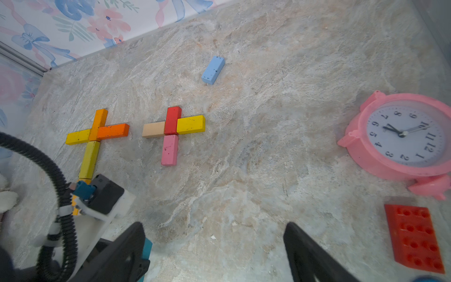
### If both were the same real size, which would look bigger in the photo: the pink alarm clock at <400, 139> or the pink block at <169, 149>?
the pink alarm clock

### To approach the pink block at <169, 149> from its side facing toward the gripper, should you come in from the left or right, in the camera's view?
right

### If the pink block at <169, 149> slides right in the image, does the sideways gap between it and the pink alarm clock at <400, 139> get smaller?
yes

### Sliding the pink alarm clock at <400, 139> straight sideways out of the frame, which way is the longer trip, left or right?
left

### A robot reported the pink block at <169, 149> as the more distant object compared with the pink alarm clock at <400, 139>. Was that report accurate?
yes

